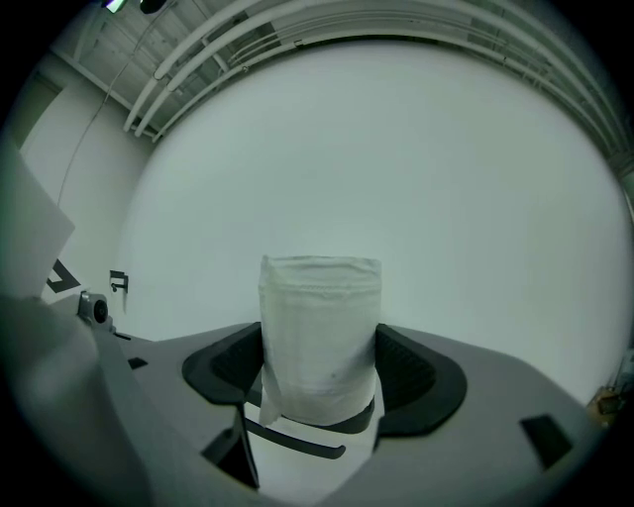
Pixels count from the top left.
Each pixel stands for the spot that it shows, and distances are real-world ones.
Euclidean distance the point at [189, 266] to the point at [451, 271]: 45 cm.
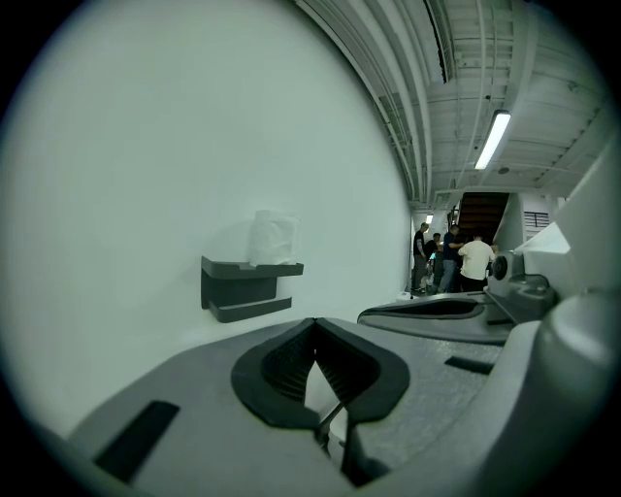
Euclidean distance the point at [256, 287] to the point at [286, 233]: 15 cm.
